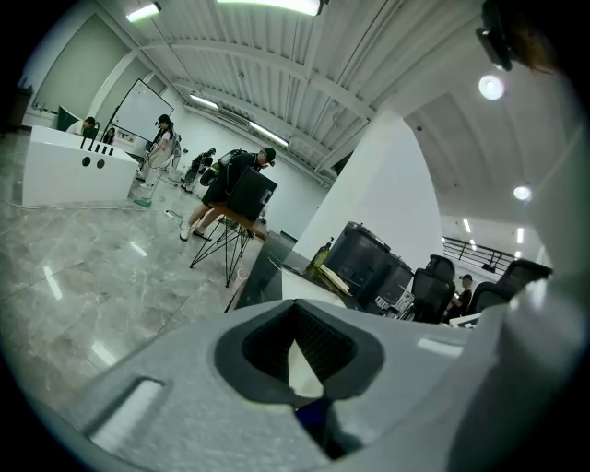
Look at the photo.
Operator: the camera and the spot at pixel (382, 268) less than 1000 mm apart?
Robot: No.
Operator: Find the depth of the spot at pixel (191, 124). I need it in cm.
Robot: 355.7 cm.
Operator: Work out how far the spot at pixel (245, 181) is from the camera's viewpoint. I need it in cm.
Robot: 137.1 cm.
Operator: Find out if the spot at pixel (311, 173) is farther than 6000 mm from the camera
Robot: No.
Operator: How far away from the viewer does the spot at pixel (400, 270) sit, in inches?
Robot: 64.5 in.
